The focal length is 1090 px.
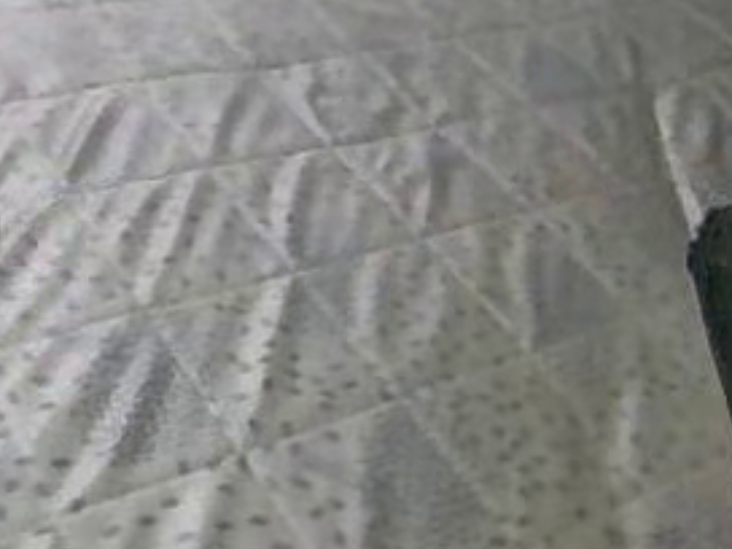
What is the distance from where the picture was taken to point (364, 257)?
660mm

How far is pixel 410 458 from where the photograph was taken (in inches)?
22.18

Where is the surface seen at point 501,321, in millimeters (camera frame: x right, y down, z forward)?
(78, 26, 655)

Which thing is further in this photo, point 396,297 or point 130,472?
point 396,297

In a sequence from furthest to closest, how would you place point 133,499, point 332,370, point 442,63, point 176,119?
point 442,63, point 176,119, point 332,370, point 133,499

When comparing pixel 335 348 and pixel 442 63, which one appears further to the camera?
pixel 442 63

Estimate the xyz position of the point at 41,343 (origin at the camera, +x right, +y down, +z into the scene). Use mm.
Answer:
(-164, 35, 545)

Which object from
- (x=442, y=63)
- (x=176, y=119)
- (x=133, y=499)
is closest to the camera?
(x=133, y=499)

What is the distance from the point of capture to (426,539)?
0.533 m

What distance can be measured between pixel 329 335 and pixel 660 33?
51.8cm

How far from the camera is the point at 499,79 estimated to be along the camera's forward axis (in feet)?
2.771

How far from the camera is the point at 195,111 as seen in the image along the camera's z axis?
0.714 metres

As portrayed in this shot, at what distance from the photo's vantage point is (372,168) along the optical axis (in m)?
0.722

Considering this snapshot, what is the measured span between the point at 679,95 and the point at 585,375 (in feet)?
1.153

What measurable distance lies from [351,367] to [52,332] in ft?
0.521

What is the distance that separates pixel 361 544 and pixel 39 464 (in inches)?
6.02

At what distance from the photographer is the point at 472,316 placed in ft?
2.131

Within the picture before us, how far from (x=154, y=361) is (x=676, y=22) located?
63.7 centimetres

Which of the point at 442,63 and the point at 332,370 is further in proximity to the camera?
the point at 442,63

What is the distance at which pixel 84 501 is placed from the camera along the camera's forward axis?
19.33 inches

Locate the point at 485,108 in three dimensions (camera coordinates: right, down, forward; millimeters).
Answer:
(88, -123, 812)

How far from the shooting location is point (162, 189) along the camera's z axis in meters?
0.649

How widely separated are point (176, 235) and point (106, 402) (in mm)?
128
